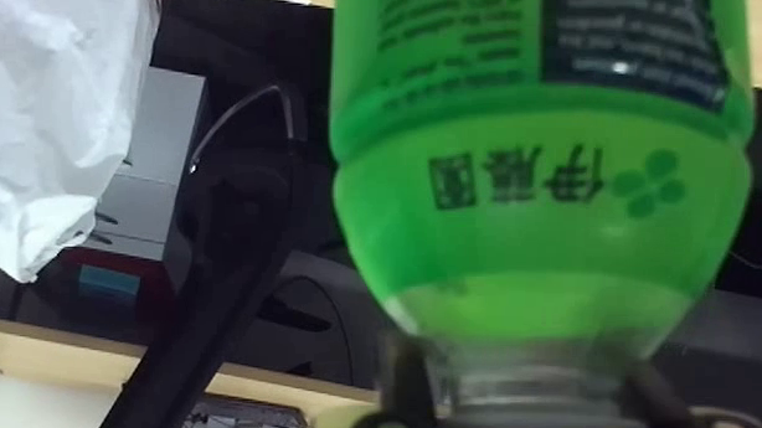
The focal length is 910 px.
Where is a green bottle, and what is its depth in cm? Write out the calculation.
Pixel: (542, 104)
Edges: (331, 100), (752, 100)
Span in pixels = 752 - 331 = 421 px
True span ~ 6.6 cm
Distance = focal length * true span / span in pixels = 910 * 6.6 / 421 = 14.3 cm
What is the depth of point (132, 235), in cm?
220.8
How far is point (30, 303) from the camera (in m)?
2.205
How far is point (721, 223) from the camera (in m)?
0.143
